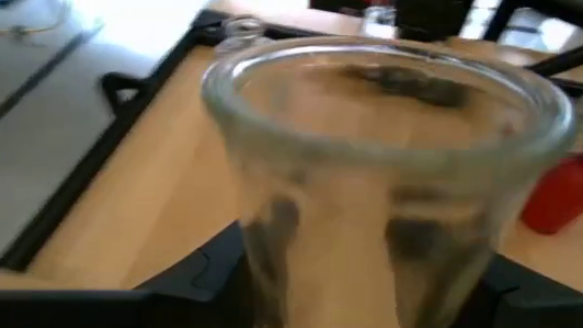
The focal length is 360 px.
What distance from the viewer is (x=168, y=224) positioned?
40.7cm

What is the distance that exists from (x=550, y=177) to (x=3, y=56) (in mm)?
2386

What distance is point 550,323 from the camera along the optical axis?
4.8 centimetres

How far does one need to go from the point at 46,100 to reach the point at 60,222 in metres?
1.606

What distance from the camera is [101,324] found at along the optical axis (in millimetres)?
36

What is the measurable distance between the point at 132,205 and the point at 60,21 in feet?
7.195

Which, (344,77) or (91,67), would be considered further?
(91,67)

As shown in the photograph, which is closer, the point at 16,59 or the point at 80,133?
the point at 80,133

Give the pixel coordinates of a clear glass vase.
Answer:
(384,176)

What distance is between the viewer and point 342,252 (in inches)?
2.68

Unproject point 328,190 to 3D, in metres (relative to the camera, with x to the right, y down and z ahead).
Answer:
(0.007, 0.005, 0.065)

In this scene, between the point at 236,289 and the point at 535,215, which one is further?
the point at 535,215

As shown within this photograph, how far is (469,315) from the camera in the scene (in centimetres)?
6.7

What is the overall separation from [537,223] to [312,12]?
1.692 feet

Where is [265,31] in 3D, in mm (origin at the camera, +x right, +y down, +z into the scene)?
(-45, -235, 624)

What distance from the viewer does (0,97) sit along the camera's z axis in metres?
1.680

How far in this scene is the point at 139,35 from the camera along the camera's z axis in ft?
6.577

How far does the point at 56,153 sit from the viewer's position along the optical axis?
1.500 meters
